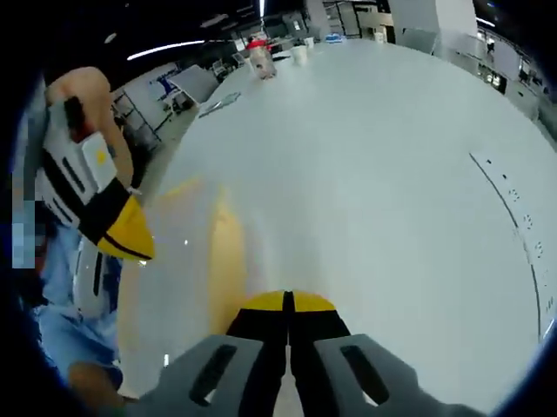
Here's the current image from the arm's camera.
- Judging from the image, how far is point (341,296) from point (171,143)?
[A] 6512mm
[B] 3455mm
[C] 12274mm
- [B]
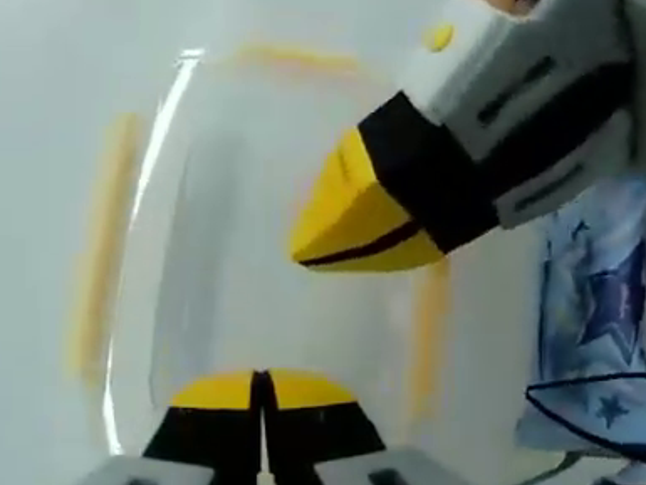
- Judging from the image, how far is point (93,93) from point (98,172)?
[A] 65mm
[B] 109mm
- [A]
